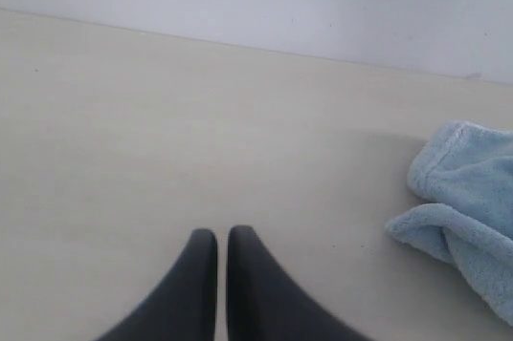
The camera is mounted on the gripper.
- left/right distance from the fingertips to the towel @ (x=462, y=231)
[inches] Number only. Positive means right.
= 6.5
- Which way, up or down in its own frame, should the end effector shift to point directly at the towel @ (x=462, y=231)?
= down
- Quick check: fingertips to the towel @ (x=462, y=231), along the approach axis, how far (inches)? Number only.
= 7.4
